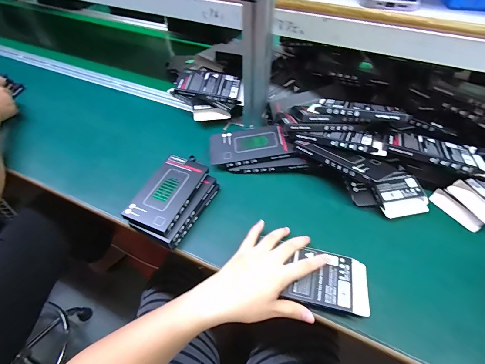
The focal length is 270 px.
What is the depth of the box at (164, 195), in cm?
42.4
